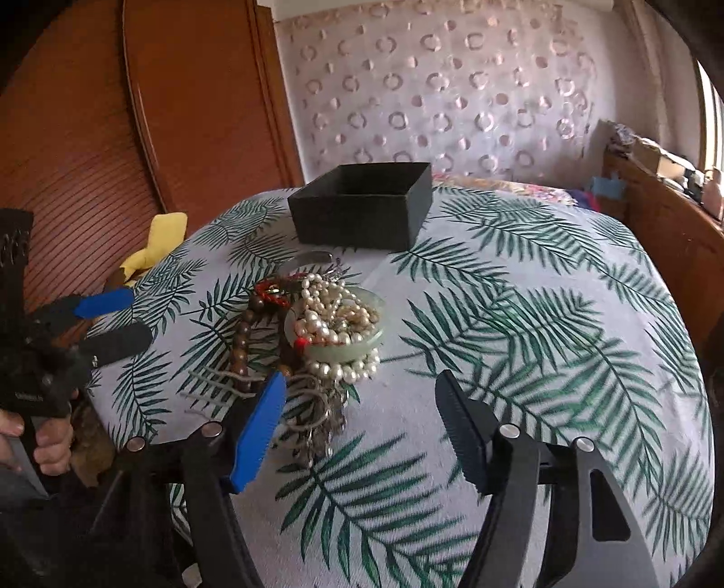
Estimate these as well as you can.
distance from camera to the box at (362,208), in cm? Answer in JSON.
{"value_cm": 24.3}
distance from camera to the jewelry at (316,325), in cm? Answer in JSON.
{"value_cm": 16.9}
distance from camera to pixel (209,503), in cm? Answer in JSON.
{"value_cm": 4.4}
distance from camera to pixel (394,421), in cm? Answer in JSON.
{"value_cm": 13.9}
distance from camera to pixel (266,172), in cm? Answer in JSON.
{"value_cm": 120.5}
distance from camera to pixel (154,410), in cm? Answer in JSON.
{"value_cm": 15.8}
